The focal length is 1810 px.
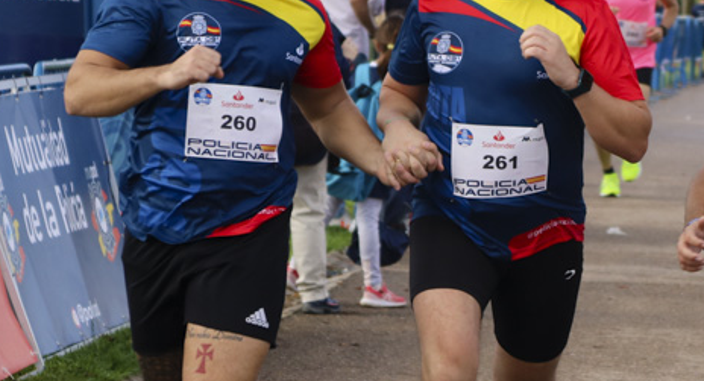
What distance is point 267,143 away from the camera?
490 cm

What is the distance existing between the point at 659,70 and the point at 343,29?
22061 mm

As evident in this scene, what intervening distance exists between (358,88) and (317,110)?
5.25 m

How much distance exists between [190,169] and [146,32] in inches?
15.0

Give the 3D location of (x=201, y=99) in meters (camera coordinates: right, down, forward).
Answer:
(-0.40, -0.24, 4.84)

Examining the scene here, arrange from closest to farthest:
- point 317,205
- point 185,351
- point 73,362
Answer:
point 185,351, point 73,362, point 317,205

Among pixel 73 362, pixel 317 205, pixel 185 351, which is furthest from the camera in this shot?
pixel 317 205

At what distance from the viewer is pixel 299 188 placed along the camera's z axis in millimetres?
9440

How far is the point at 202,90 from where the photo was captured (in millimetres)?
4842

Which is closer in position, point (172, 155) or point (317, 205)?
point (172, 155)

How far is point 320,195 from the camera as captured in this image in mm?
9707

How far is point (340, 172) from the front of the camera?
10.1 metres

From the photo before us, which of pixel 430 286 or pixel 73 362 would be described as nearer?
pixel 430 286

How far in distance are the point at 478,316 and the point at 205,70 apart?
3.34 ft

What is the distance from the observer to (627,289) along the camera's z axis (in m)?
11.0

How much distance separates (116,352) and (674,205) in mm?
7732

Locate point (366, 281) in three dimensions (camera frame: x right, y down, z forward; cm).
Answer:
(8, 52, 1024)

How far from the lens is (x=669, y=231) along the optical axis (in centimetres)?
1372

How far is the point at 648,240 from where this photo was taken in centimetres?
1316

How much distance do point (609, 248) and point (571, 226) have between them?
7.82m

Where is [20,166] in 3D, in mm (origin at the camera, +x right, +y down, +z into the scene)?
(-1529, -111, 8458)

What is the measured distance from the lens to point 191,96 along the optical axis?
484cm

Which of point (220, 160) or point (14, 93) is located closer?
point (220, 160)
